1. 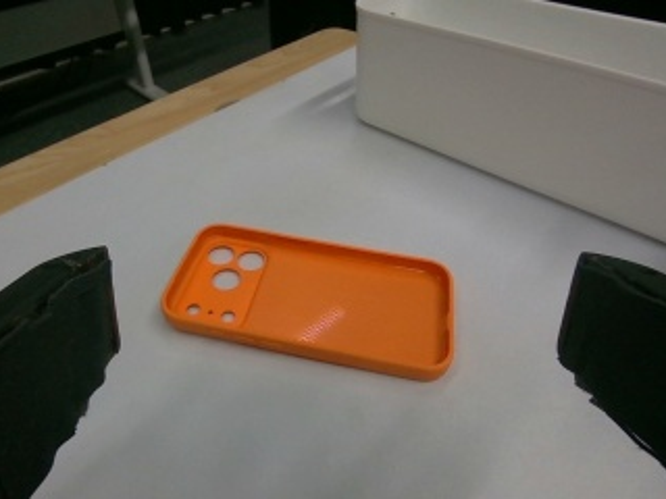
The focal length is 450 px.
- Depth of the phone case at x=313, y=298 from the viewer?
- The camera is separated from the phone case at x=313, y=298 by 25.5cm.
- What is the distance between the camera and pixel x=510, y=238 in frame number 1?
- Pixel x=510, y=238 in frame number 1 appears at a camera distance of 30.0cm.
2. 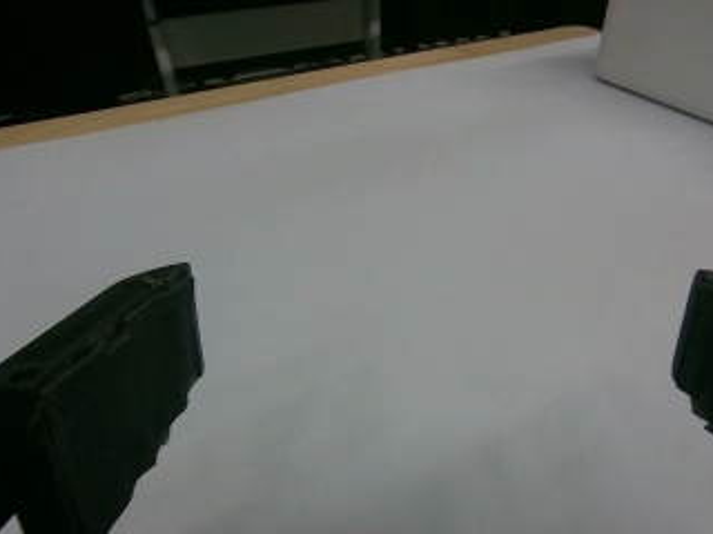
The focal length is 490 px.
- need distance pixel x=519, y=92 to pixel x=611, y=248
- The distance separating pixel x=519, y=92 and pixel x=611, y=248 is roughly 22.9cm.
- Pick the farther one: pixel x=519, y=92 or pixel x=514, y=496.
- Between pixel x=519, y=92 and pixel x=514, y=496, the object deeper in the scene is pixel x=519, y=92.
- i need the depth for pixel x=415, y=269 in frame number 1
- By my estimate, pixel x=415, y=269 in frame number 1 is 27.3cm from the camera.
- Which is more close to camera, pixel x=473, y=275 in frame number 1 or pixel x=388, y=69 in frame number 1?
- Between pixel x=388, y=69 in frame number 1 and pixel x=473, y=275 in frame number 1, the nearer to the camera turns out to be pixel x=473, y=275 in frame number 1.
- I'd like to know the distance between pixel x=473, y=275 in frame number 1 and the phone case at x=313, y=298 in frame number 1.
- Measured in 3D, the distance from pixel x=473, y=275 in frame number 1 to the phone case at x=313, y=298 in frame number 1 is 9.7cm.
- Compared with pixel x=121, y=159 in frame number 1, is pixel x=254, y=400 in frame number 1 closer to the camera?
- Yes
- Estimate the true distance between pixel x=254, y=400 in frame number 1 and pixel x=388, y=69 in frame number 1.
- As the crow flies, pixel x=254, y=400 in frame number 1 to pixel x=388, y=69 in frame number 1 is 25.7cm.
